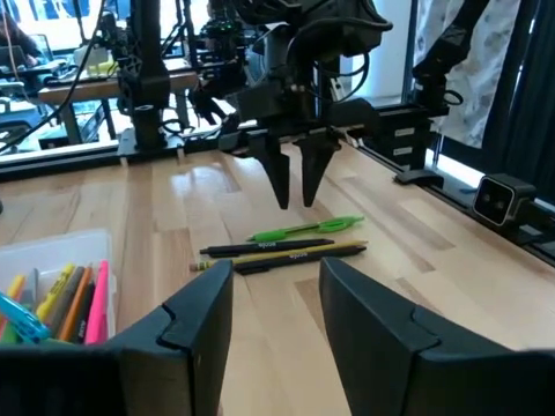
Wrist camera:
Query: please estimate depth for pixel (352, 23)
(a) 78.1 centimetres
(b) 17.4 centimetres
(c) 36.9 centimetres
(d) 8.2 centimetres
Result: (c) 36.9 centimetres
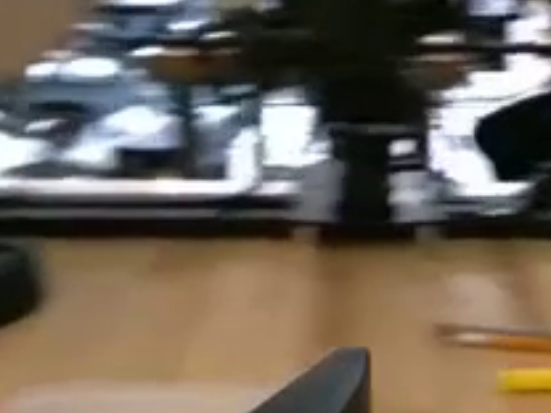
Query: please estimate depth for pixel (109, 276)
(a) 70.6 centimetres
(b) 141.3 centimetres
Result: (a) 70.6 centimetres
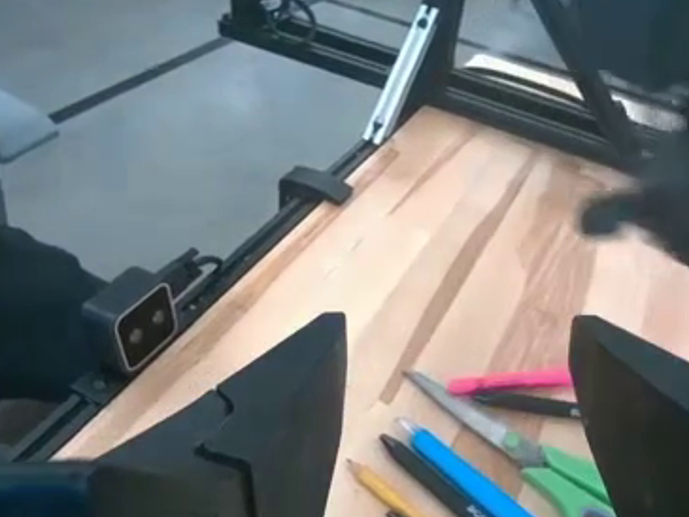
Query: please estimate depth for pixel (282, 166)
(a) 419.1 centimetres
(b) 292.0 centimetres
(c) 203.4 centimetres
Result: (c) 203.4 centimetres
